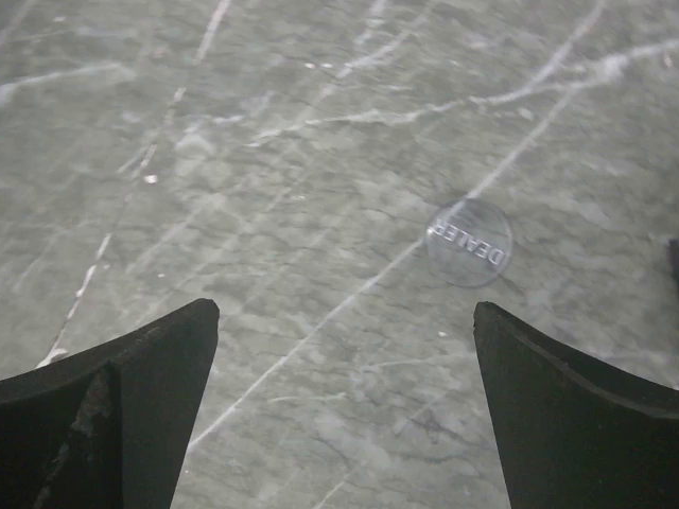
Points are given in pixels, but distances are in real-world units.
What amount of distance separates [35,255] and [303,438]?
207mm

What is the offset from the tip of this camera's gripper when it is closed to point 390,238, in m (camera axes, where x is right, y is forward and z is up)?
(0.029, 0.120, 0.028)

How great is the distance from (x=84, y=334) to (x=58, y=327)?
0.060 ft

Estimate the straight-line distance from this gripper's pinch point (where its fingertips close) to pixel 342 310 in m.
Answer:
0.123

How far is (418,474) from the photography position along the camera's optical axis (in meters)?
0.260

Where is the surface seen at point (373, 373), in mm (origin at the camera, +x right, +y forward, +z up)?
(20, 267, -69)

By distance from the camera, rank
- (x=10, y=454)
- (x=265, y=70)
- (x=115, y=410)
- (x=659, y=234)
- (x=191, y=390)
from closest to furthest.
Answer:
(x=10, y=454)
(x=115, y=410)
(x=191, y=390)
(x=659, y=234)
(x=265, y=70)

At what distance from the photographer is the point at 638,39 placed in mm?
254

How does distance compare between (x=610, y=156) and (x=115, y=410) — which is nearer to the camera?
(x=115, y=410)

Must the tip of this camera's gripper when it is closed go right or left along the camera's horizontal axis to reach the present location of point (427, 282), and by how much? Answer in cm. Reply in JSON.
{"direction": "right", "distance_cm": 5.0}

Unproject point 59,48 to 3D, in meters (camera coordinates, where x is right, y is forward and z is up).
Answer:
(-0.184, 0.308, 0.136)

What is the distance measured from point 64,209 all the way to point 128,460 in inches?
9.98

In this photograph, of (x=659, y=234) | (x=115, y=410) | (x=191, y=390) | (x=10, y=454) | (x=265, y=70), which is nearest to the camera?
(x=10, y=454)

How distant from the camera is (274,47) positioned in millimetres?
286

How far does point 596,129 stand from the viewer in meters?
0.255

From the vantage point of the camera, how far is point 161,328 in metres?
0.116

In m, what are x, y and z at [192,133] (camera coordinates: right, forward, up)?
(-0.092, 0.291, 0.076)

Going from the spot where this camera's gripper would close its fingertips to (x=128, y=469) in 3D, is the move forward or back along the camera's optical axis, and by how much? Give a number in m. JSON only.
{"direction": "back", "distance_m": 0.052}

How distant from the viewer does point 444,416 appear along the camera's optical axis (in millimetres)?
259

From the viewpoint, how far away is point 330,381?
0.270 metres

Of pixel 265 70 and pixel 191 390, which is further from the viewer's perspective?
pixel 265 70

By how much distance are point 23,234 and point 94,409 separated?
27.4 cm

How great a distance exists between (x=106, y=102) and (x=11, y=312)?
0.148 metres

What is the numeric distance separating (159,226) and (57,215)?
70mm

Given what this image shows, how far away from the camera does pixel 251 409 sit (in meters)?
0.276

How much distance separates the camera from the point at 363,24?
0.914 feet
